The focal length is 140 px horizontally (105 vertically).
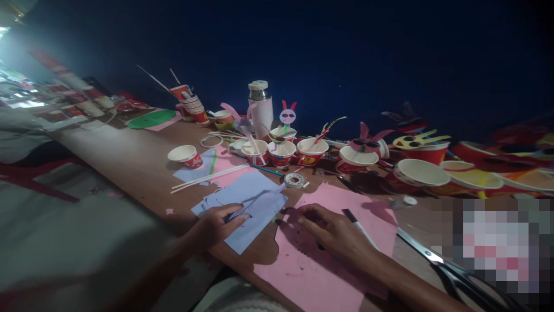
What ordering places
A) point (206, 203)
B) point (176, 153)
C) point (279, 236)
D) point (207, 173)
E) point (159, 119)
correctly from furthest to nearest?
point (159, 119), point (207, 173), point (176, 153), point (206, 203), point (279, 236)

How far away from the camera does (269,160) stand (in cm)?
41.3

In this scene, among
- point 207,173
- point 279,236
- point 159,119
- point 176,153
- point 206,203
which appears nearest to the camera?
point 279,236

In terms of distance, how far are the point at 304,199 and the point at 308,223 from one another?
0.330ft

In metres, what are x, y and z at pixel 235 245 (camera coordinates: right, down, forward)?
(-0.080, 0.224, 0.260)

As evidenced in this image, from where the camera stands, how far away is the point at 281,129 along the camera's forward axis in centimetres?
43.1

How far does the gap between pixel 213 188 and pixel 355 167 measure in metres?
0.358

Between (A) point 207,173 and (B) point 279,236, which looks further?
(A) point 207,173

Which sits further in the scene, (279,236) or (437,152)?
(437,152)

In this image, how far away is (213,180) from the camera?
1.239 feet

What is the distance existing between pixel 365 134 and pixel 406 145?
15.6cm

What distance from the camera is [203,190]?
0.355m

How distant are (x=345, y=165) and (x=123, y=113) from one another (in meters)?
1.241

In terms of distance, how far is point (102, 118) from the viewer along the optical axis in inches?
29.42

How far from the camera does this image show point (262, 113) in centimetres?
39.8

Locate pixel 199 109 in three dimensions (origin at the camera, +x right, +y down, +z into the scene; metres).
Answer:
(-0.335, -0.264, 0.569)

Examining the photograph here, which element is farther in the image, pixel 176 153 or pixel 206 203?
pixel 176 153

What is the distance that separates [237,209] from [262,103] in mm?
343

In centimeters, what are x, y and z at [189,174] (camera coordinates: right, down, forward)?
(-26.3, 7.4, 39.6)

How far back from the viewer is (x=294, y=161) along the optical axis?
1.388 ft

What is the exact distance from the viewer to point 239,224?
9.57 inches

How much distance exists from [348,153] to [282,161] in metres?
0.155

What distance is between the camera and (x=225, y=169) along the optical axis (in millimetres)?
410
